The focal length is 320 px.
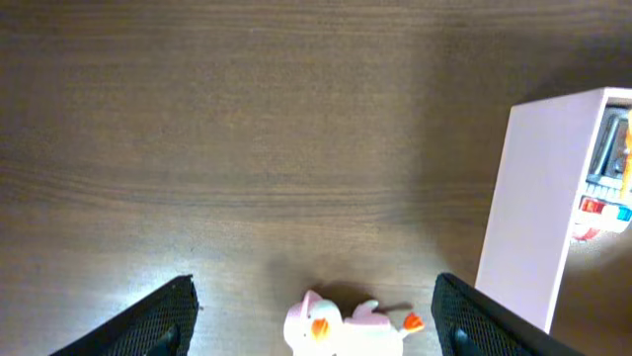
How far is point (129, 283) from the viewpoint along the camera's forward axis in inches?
13.54

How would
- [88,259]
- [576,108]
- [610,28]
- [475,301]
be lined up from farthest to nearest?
[88,259] → [610,28] → [576,108] → [475,301]

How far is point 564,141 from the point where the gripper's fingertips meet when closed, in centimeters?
19.7

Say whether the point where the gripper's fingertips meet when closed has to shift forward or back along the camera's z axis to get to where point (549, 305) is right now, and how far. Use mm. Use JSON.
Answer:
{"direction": "forward", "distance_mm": 98}

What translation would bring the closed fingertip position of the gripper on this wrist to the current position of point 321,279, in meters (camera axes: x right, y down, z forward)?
(0.005, 0.066, 0.222)

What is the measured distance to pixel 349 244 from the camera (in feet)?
1.014

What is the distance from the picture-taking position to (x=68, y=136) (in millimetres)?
331

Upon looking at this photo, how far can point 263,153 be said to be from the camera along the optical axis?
1.012 feet

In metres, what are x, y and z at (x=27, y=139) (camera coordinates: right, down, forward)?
(-0.308, -0.041, 0.337)

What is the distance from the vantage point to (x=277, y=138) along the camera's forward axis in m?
0.305

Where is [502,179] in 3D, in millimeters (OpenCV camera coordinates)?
(161, 1, 277)

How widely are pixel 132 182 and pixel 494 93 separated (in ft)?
1.169

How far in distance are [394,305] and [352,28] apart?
0.262 meters

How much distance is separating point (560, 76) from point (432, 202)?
150mm

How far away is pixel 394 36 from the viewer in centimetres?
28.1

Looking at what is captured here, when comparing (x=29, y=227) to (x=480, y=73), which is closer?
(x=480, y=73)

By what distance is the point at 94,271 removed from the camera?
34.7 centimetres

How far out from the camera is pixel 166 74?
1.018ft

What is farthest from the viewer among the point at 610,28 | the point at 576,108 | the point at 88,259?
the point at 88,259

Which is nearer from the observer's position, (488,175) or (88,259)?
(488,175)

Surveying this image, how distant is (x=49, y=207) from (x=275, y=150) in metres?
0.259

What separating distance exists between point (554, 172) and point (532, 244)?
0.052 m

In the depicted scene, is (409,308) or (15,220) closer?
(409,308)

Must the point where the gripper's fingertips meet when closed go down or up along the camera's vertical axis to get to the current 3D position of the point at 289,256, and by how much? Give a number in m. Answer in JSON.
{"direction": "down", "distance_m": 0.043}

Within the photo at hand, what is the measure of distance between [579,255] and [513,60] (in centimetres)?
18.2

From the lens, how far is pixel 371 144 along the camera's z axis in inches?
11.61

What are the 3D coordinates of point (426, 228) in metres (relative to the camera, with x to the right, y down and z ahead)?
(0.102, 0.047, 0.298)
